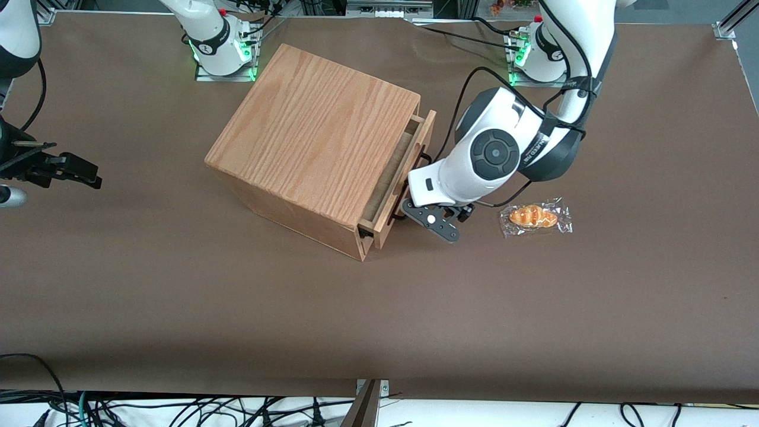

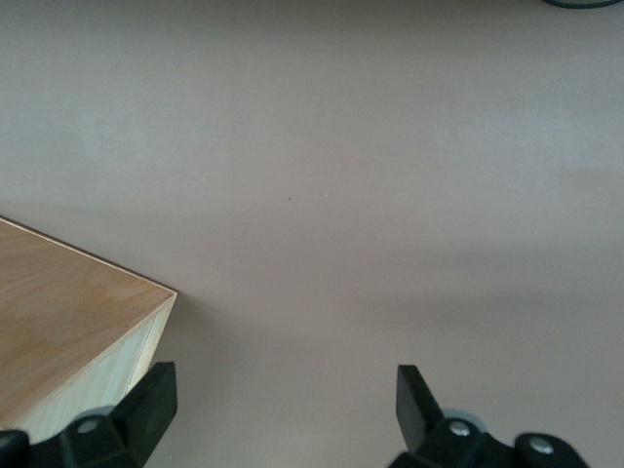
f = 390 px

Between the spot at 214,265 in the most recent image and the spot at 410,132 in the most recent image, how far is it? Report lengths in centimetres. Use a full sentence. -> The Euclidean distance from the spot at 410,132 in the most recent image to the spot at 214,265 in the most recent image measures 35.0 cm.
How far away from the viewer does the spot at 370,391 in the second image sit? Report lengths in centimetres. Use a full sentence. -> The depth of the spot at 370,391 in the second image is 62.7 cm.
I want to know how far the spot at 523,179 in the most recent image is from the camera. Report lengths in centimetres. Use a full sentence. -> The distance from the camera to the spot at 523,179 in the most recent image comes out to 55.7 cm.
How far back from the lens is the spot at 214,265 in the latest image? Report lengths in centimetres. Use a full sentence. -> As far as I can tell, the spot at 214,265 in the latest image is 59.1 cm from the camera.
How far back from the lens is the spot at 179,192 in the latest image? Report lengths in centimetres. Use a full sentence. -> Seen from the camera, the spot at 179,192 in the latest image lies at a depth of 57.0 cm.
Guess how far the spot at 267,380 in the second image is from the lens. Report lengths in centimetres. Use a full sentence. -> The image puts the spot at 267,380 in the second image at a depth of 62.7 cm.
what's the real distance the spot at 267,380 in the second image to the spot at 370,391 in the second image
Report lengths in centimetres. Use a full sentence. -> The real-world distance between the spot at 267,380 in the second image and the spot at 370,391 in the second image is approximately 16.8 cm.
